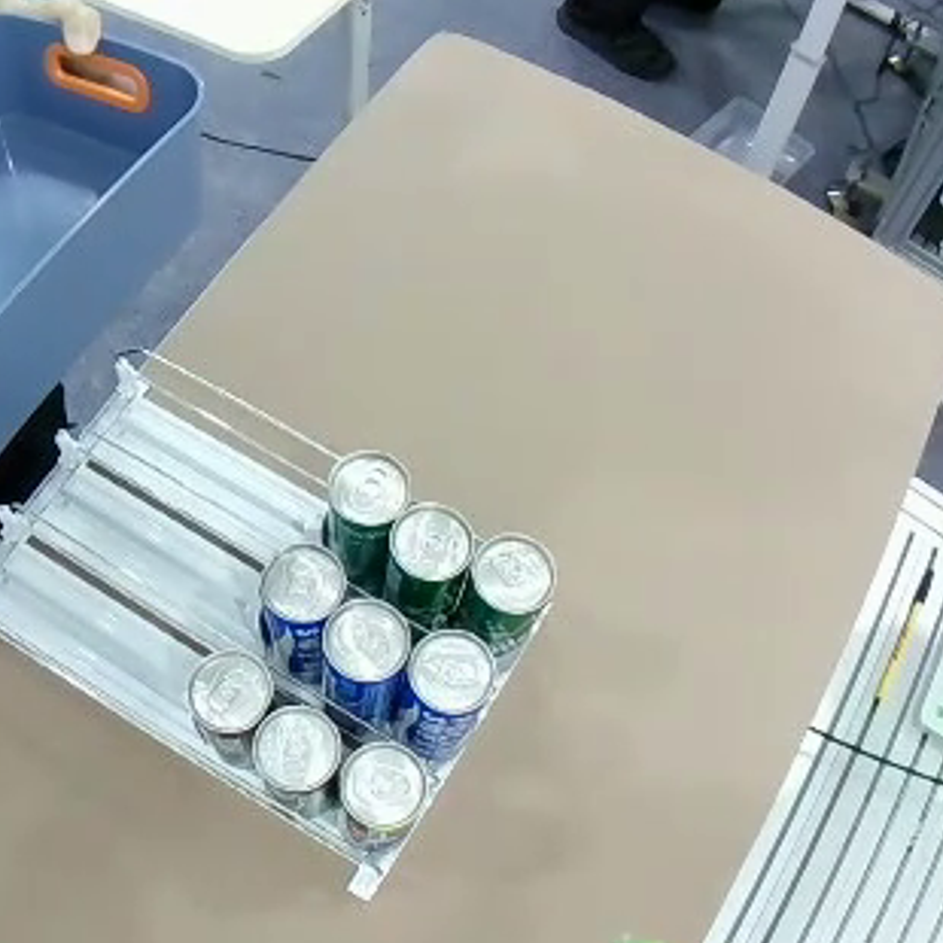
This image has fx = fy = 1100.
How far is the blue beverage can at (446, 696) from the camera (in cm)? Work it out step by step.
Real span ≈ 4.8 cm
Edge pixels: (405, 683), (483, 709)
Span in pixels = √((483 − 405)² + (709 − 683)²) = 82 px
Depth = focal length × real span ÷ span in pixels = 1100 × 4.8 ÷ 82 = 64.4 cm
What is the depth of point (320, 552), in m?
0.660
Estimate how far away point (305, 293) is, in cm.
88.2
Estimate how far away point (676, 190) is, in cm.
92.5
